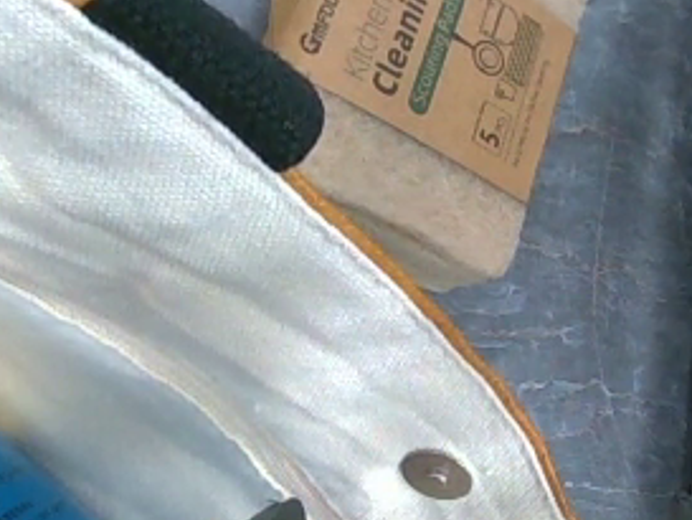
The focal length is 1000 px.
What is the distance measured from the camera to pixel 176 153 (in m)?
0.130

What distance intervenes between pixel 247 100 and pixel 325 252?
0.025 meters

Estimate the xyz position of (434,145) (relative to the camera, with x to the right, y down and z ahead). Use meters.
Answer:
(0.030, -0.038, 0.341)

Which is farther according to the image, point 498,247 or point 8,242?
point 498,247

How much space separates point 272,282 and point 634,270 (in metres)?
0.316

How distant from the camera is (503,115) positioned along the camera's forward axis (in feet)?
1.170

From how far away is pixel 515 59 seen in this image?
14.36 inches

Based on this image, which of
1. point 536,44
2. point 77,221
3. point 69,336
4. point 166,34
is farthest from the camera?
point 536,44

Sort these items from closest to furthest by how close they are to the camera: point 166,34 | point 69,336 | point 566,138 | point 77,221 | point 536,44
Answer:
1. point 166,34
2. point 77,221
3. point 69,336
4. point 536,44
5. point 566,138

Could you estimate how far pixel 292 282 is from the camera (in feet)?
0.493

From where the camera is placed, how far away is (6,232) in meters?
0.159

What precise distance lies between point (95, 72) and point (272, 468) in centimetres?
10.7

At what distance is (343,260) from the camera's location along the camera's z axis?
5.66 inches

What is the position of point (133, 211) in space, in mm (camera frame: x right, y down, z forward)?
(-28, -6, 142)

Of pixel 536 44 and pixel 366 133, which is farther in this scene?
pixel 536 44

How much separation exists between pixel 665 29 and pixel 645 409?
18.5cm

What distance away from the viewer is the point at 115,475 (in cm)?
23.3

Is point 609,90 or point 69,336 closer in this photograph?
point 69,336

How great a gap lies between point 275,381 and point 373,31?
0.637ft

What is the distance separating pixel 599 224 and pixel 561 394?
0.080 meters

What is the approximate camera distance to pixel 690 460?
0.423 m

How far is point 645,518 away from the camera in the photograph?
1.330 feet

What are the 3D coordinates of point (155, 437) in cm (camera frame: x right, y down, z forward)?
(-4.1, 3.9, 22.3)
